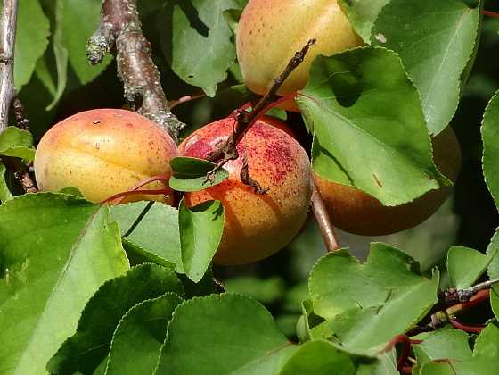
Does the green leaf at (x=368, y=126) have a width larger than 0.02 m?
yes
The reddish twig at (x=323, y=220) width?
0.005 m
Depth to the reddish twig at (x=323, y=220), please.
0.456 m
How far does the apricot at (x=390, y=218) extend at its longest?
0.049 m
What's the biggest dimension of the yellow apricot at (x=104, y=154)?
0.045 m
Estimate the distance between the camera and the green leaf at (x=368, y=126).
0.398 m
